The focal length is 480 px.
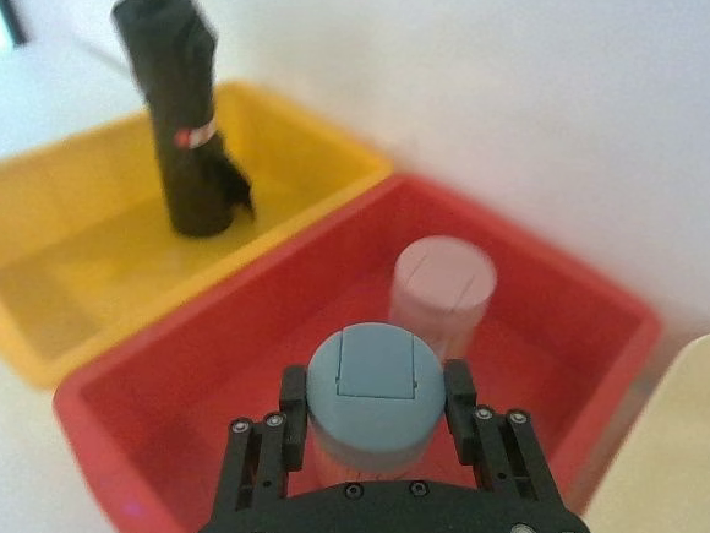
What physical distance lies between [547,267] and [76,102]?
47.3 cm

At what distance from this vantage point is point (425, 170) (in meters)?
0.344

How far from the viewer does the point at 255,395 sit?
274mm

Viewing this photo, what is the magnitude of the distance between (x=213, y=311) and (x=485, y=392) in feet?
0.536

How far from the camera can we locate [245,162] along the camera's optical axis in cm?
42.0

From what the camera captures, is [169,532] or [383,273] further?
[383,273]

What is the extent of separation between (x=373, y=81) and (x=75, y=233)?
24.4cm

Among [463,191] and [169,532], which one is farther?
[463,191]

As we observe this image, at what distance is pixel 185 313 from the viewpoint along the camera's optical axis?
0.229 meters

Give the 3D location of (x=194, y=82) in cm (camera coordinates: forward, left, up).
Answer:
(27.4, 9.1, 10.4)

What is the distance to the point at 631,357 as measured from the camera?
0.227m

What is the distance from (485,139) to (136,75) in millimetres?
209

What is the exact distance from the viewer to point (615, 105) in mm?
243

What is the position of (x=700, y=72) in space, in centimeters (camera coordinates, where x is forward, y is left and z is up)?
(21.2, -15.3, 8.6)

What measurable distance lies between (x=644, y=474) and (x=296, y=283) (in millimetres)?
216

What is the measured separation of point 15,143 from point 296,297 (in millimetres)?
332

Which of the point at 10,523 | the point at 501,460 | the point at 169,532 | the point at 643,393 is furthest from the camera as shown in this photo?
the point at 643,393

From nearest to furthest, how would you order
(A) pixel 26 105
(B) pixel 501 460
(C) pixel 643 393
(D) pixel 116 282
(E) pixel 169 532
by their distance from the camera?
(B) pixel 501 460, (E) pixel 169 532, (C) pixel 643 393, (D) pixel 116 282, (A) pixel 26 105

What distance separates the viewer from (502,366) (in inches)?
11.67

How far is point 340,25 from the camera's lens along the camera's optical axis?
0.331m

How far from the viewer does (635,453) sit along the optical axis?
0.258m

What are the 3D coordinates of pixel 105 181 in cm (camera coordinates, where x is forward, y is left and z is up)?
(35.1, 18.2, 6.2)

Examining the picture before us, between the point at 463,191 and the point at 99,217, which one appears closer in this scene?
the point at 463,191
